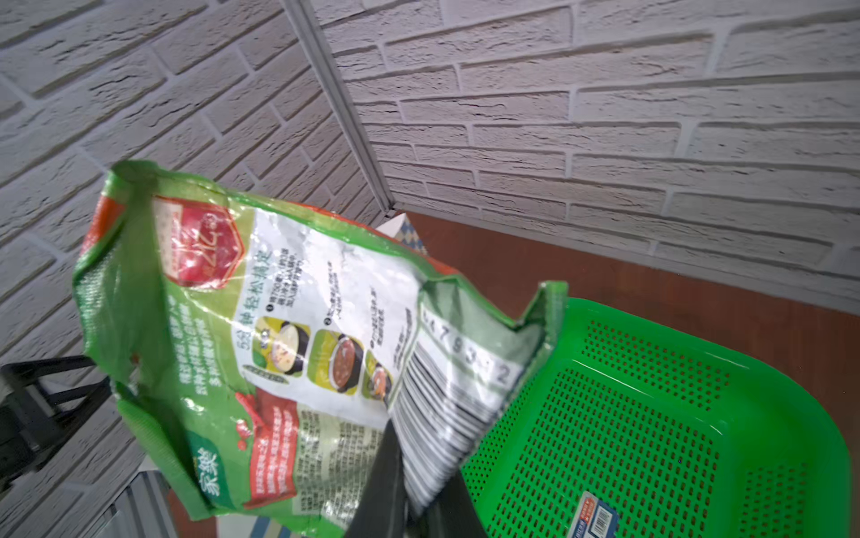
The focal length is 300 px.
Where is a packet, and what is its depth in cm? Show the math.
Position in the image: (273, 329)
Endpoints: (253, 513), (341, 218)
Apparent size = √((341 − 253)² + (513 − 218)²) = 308 px
Actual size ≈ 10.3 cm
Depth = focal length × actual size ÷ apparent size = 300 × 10.3 ÷ 308 = 10.0 cm
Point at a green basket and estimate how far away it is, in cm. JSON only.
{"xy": [655, 421], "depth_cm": 35.8}
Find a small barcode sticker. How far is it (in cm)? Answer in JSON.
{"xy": [595, 520], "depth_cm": 32.5}
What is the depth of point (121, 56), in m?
0.42
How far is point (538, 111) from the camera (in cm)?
44.2
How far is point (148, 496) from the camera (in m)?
0.52
